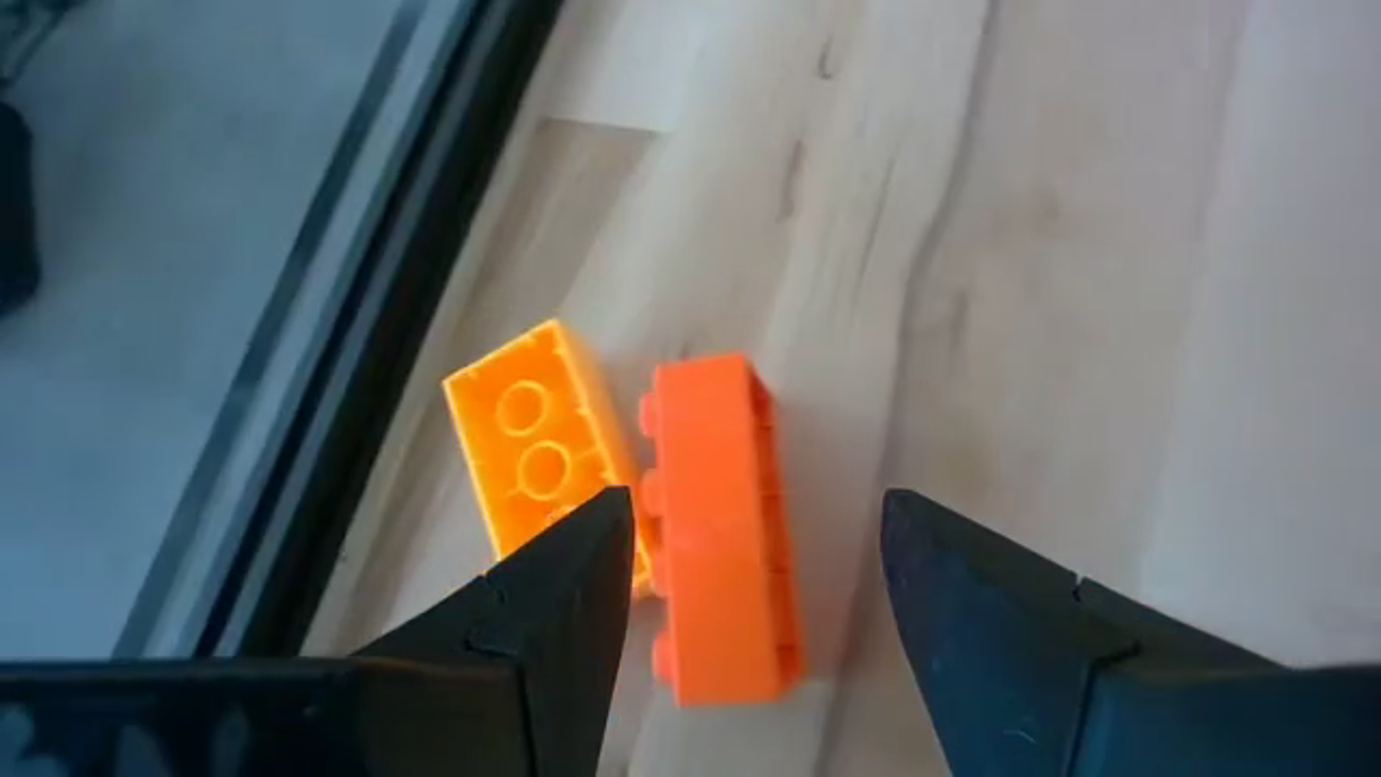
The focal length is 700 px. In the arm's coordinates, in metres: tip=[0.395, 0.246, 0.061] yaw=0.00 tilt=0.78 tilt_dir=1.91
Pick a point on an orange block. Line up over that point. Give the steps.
Orange block: pixel (719, 529)
Spot straight below the gripper: (809, 555)
Gap right in the image ~ -0.013 m
Gap up in the image ~ 0.002 m
Image right, in the arm's axes = (cos(yaw), sin(yaw)) = (cos(0.00), sin(0.00)) = (1.000, 0.000)
Image up, in the arm's axes = (-sin(yaw), cos(yaw)) = (0.000, 1.000)
Move = gap right * image right + gap up * image up = -0.013 * (1.000, 0.000) + 0.002 * (0.000, 1.000) = (-0.013, 0.002) m
Target = tip + move = (0.395, 0.246) + (-0.013, 0.002) = (0.382, 0.248) m
Distance to move = sqrt((-0.013)**2 + 0.002**2) = 0.013 m
Lined up to begin with (within 0.02 m)? 0.013 < 0.02, so yes
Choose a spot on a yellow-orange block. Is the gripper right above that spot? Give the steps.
Yellow-orange block: pixel (536, 441)
Spot straight below the gripper: (809, 555)
Gap right in the image ~ -0.057 m
Gap up in the image ~ 0.026 m
Image right, in the arm's axes = (cos(yaw), sin(yaw)) = (cos(0.00), sin(0.00)) = (1.000, 0.000)
Image up, in the arm's axes = (-sin(yaw), cos(yaw)) = (0.000, 1.000)
Move = gap right * image right + gap up * image up = -0.057 * (1.000, 0.000) + 0.026 * (0.000, 1.000) = (-0.057, 0.026) m
Target = tip + move = (0.395, 0.246) + (-0.057, 0.026) = (0.338, 0.272) m
Distance to move = sqrt((-0.057)**2 + 0.026**2) = 0.063 m
Lined up (within 0.02 m)? 0.063 >= 0.02, so no
